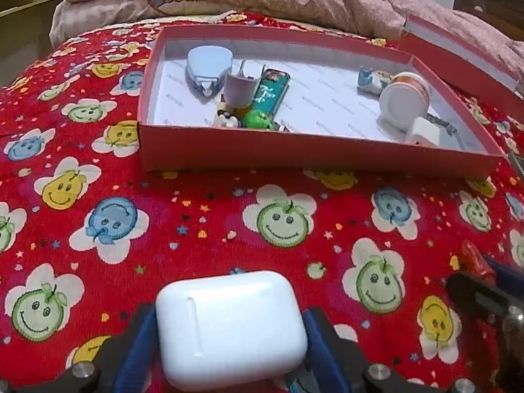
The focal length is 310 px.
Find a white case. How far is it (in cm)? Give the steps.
Location: (225, 331)
Edge pixels: (159, 339), (302, 322)
Span in pixels = sqrt((302 - 159)^2 + (339 - 322)^2) = 144 px
Physical span: about 5.2 cm
Distance = focal length * physical span / span in pixels = 310 * 5.2 / 144 = 11.2 cm
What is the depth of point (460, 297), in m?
0.13
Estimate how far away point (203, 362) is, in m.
0.10
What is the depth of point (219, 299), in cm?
10.8
